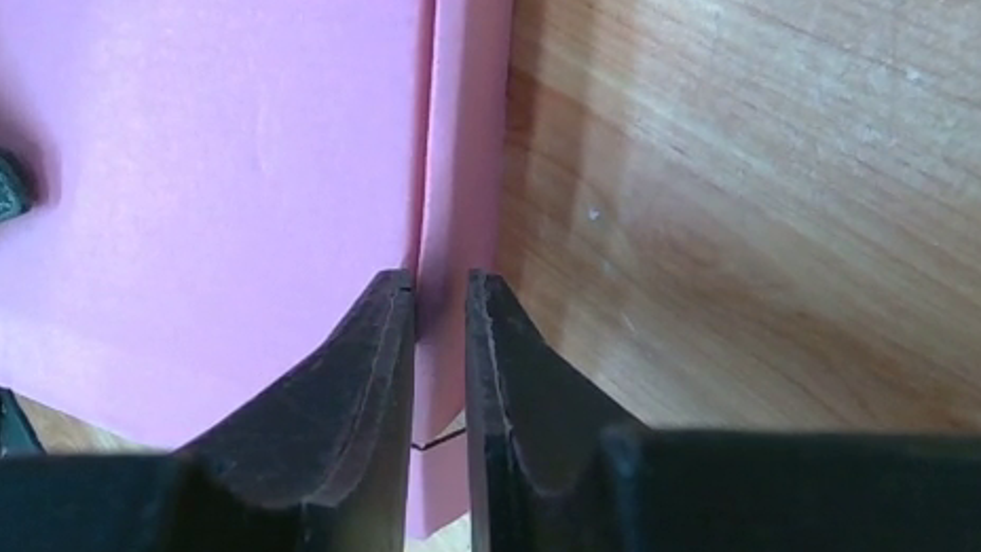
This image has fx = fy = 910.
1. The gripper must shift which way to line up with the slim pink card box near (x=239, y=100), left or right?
Easy: left.
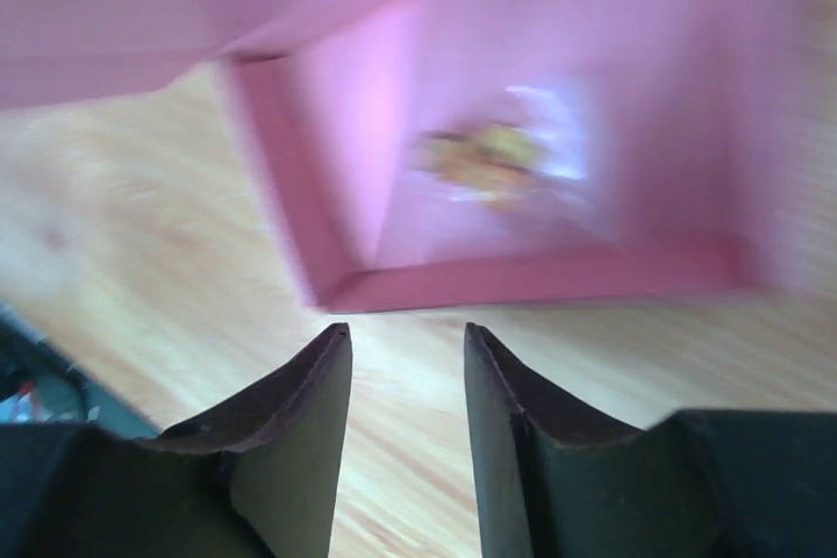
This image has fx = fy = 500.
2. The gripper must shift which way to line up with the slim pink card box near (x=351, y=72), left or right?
Easy: left.
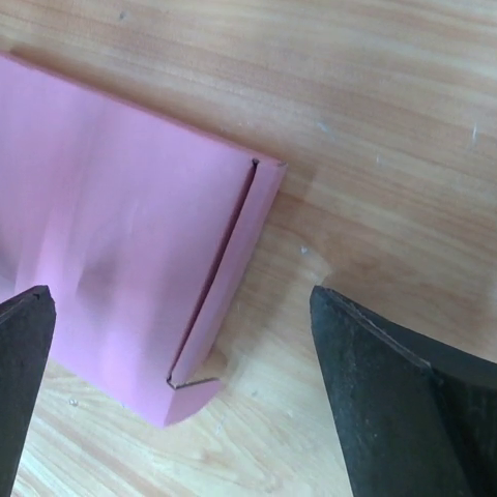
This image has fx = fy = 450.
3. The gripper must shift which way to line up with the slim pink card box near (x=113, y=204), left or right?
Easy: left.
